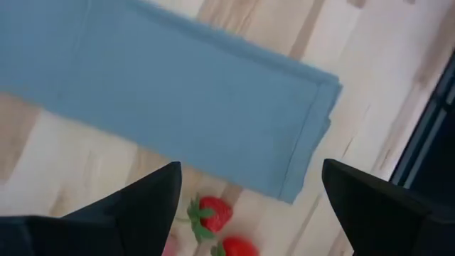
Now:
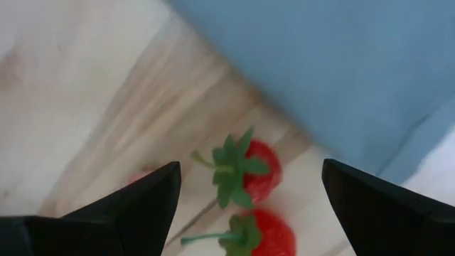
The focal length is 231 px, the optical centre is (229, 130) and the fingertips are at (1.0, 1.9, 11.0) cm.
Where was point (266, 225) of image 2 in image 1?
[228, 246]
